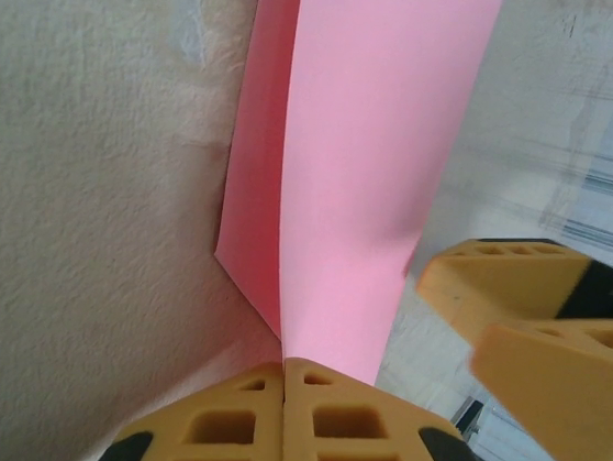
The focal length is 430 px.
Along the gripper's pointing direction, the paper seen at 370,147 lies ahead of the fingertips by 4.6 centimeters.
The in-plane displacement between the gripper axis and the paper seen at 370,147 amounts to 2.4 centimeters to the right and 3.8 centimeters up.
